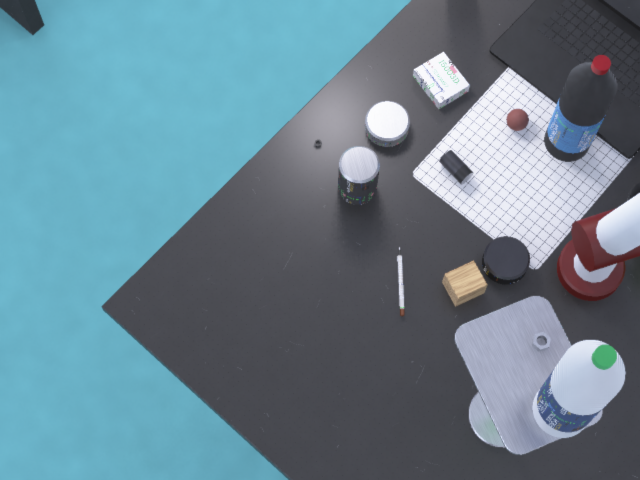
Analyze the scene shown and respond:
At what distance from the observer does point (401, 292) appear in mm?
2309

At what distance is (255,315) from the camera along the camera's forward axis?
2300 millimetres

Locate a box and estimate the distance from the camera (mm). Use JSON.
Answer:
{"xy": [441, 80], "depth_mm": 2440}

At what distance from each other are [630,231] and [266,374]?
69.4 cm

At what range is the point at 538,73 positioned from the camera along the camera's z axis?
8.084 ft

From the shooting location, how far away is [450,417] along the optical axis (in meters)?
2.236

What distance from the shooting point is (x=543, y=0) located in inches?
99.28

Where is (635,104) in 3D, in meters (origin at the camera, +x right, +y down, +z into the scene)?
(0.609, -0.262, 2.442)

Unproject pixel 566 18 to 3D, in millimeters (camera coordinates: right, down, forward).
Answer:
(488, -439, 2507)

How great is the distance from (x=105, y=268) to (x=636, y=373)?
145.1cm

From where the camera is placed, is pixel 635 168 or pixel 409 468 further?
pixel 635 168

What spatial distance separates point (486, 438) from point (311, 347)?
13.75 inches

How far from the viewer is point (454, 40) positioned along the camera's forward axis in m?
2.503

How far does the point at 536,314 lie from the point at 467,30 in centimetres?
74.4

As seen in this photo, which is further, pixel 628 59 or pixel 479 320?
pixel 628 59

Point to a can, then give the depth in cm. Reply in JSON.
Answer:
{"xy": [387, 123], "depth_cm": 239.9}

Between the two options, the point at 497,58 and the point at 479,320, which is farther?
the point at 497,58

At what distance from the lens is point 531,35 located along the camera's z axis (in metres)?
2.494

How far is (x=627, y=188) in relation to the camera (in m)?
2.394
